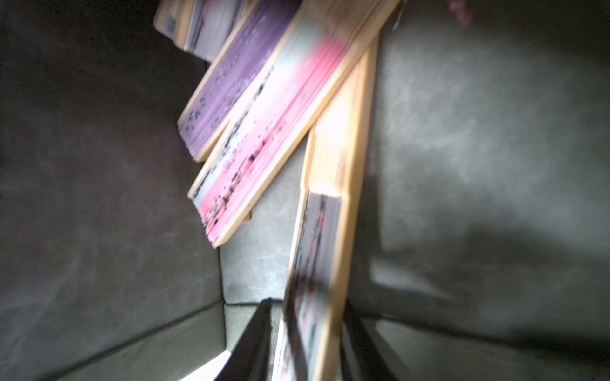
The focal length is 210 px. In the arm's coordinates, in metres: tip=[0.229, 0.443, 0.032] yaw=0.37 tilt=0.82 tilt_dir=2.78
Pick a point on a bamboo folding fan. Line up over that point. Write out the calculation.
Bamboo folding fan: pixel (325, 237)
Spot straight below the gripper: (304, 310)
Gap right in the picture ≈ 0.014 m
Gap up in the picture ≈ 0.032 m
Picture right, in the arm's axes = (cos(yaw), sin(yaw)) = (cos(0.37), sin(0.37)) = (0.932, 0.362)
Picture up, in the arm's axes = (-sin(yaw), cos(yaw)) = (-0.362, 0.932)
Move = gap right · picture right + gap up · picture up = 0.014 · (0.932, 0.362) + 0.032 · (-0.362, 0.932) = (0.001, 0.035) m
Goal = tip + move = (0.229, 0.443) + (0.001, 0.035) = (0.230, 0.478) m
Distance to move = √(0.001² + 0.035²) = 0.035 m
Lined up to begin with (within 0.02 m)? 0.035 ≥ 0.02, so no
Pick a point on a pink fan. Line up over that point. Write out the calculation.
Pink fan: pixel (264, 132)
Spot straight below the gripper: (304, 310)
Gap right in the picture ≈ -0.015 m
Gap up in the picture ≈ 0.074 m
Picture right, in the arm's axes = (cos(yaw), sin(yaw)) = (cos(0.37), sin(0.37)) = (0.932, 0.362)
Picture up, in the arm's axes = (-sin(yaw), cos(yaw)) = (-0.362, 0.932)
Move = gap right · picture right + gap up · picture up = -0.015 · (0.932, 0.362) + 0.074 · (-0.362, 0.932) = (-0.041, 0.064) m
Goal = tip + move = (0.229, 0.443) + (-0.041, 0.064) = (0.188, 0.507) m
Distance to move = √((-0.041)² + 0.064²) = 0.076 m
Lined up to begin with (within 0.02 m)? 0.076 ≥ 0.02, so no
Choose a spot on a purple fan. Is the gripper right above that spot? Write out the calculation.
Purple fan: pixel (231, 85)
Spot straight below the gripper: (304, 310)
Gap right in the picture ≈ -0.038 m
Gap up in the picture ≈ 0.101 m
Picture right, in the arm's axes = (cos(yaw), sin(yaw)) = (cos(0.37), sin(0.37)) = (0.932, 0.362)
Picture up, in the arm's axes = (-sin(yaw), cos(yaw)) = (-0.362, 0.932)
Move = gap right · picture right + gap up · picture up = -0.038 · (0.932, 0.362) + 0.101 · (-0.362, 0.932) = (-0.072, 0.080) m
Goal = tip + move = (0.229, 0.443) + (-0.072, 0.080) = (0.157, 0.523) m
Distance to move = √((-0.072)² + 0.080²) = 0.108 m
Lined up (within 0.02 m)? 0.108 ≥ 0.02, so no
